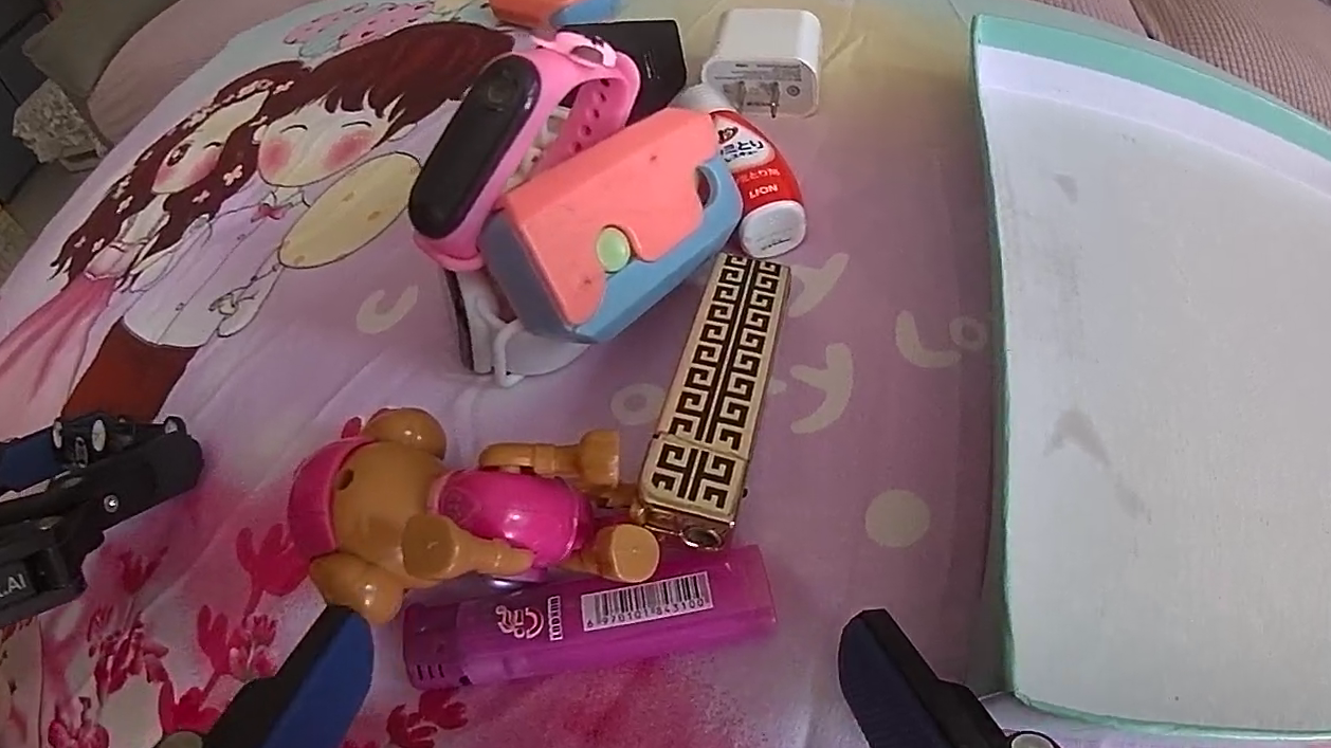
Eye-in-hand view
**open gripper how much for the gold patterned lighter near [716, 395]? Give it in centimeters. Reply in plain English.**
A grasp on the gold patterned lighter near [716, 395] requires a jaw opening of about 2.1 centimeters.

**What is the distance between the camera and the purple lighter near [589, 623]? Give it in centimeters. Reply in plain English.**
The depth of the purple lighter near [589, 623] is 12.8 centimeters.

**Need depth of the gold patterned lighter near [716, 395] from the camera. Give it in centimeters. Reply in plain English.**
The gold patterned lighter near [716, 395] is at a depth of 14.4 centimeters.

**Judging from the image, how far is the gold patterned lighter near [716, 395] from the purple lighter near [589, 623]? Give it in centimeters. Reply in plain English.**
The gold patterned lighter near [716, 395] and the purple lighter near [589, 623] are 5.7 centimeters apart.

